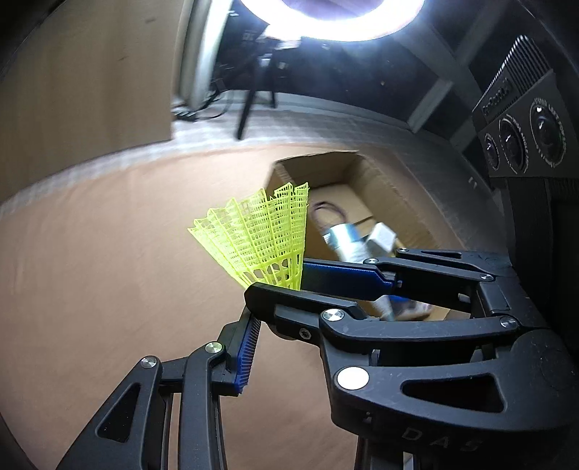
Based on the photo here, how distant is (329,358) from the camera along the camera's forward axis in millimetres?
63

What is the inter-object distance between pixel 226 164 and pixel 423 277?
27.7cm

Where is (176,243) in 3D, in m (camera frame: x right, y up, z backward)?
(-0.118, 0.003, -0.206)

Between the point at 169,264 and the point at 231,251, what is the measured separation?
0.411ft

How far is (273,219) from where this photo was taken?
108 mm

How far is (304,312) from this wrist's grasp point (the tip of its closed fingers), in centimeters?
4.6

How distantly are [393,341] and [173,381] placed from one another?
78 millimetres

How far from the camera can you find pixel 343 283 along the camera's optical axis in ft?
0.370

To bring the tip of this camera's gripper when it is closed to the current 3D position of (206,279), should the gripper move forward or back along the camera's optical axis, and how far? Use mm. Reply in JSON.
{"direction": "forward", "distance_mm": 70}

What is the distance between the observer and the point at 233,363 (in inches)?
2.79

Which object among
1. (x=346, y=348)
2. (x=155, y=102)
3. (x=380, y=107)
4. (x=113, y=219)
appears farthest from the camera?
(x=380, y=107)

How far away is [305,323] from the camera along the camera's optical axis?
8.0 centimetres

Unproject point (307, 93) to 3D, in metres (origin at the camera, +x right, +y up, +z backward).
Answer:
(0.043, 0.399, -0.477)

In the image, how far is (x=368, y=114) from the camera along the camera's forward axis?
0.609 metres

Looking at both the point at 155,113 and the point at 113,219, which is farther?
the point at 155,113

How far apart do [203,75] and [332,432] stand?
0.529m

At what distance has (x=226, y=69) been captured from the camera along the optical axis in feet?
0.920

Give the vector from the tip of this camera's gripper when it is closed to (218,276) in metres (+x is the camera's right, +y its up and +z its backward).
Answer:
(-0.070, 0.006, -0.076)

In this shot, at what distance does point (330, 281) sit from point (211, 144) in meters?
0.292

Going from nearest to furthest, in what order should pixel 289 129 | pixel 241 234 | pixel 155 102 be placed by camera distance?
pixel 241 234
pixel 155 102
pixel 289 129

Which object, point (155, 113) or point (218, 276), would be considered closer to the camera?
point (218, 276)

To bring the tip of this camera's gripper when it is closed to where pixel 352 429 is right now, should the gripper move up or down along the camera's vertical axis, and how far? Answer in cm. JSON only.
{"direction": "down", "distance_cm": 2.0}

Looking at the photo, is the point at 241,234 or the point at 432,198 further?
the point at 432,198

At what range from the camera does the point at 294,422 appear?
156 millimetres

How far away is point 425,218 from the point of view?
0.400 metres

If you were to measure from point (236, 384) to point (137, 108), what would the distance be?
13.23 inches

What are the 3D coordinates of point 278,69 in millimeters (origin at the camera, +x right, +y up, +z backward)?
(-29, 403, -387)
